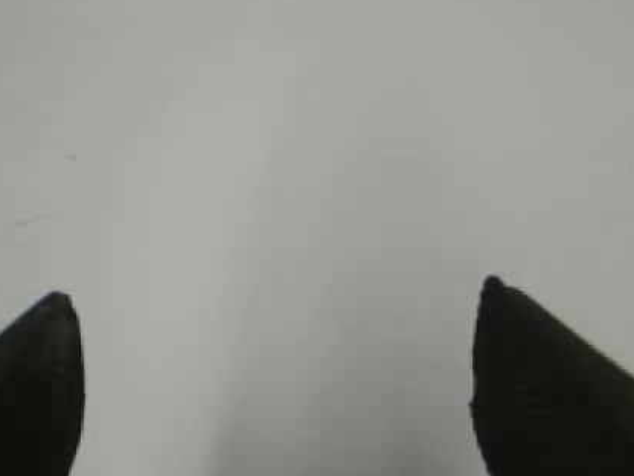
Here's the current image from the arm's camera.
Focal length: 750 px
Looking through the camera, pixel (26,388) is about 96 mm away.
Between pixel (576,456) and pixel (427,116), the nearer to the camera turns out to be pixel (576,456).
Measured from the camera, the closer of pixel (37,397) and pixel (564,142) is pixel (37,397).
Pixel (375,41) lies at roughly 459 mm from the camera.
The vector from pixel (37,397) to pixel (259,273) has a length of 274 mm.
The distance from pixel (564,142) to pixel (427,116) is 79 mm.
